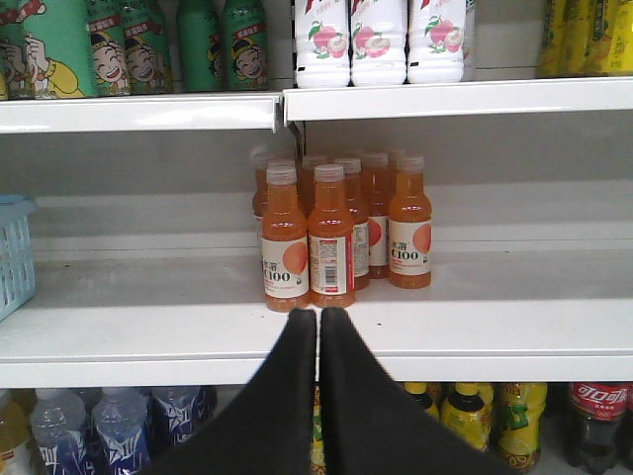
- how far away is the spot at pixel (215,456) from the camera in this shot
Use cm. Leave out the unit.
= 6
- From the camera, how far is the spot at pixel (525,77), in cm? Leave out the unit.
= 79
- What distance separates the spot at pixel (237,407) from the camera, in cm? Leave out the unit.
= 8
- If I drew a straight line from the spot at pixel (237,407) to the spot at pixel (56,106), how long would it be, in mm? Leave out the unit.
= 498
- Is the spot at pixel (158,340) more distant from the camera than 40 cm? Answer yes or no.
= Yes
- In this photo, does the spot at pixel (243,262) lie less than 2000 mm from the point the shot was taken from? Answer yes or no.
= Yes
